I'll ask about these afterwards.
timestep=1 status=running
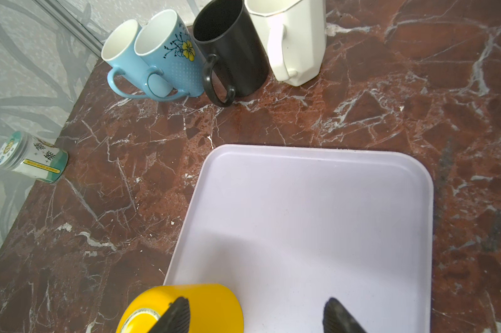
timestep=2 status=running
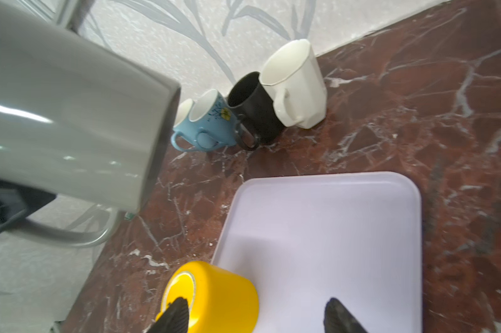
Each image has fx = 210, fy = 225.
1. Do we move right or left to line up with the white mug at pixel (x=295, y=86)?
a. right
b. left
a
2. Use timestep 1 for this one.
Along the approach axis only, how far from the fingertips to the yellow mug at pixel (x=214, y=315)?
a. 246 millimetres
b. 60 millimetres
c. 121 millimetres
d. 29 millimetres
b
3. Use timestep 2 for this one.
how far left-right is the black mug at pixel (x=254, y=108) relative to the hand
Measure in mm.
right by 7 millimetres
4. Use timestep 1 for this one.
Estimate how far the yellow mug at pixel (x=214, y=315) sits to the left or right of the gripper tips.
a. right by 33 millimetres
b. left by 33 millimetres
b
